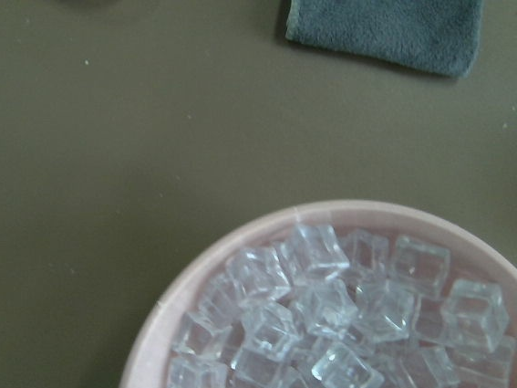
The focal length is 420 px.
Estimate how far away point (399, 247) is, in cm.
19.8
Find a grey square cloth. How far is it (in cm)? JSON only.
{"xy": [429, 36], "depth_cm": 27.2}
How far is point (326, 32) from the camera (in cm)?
26.9
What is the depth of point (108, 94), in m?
0.276
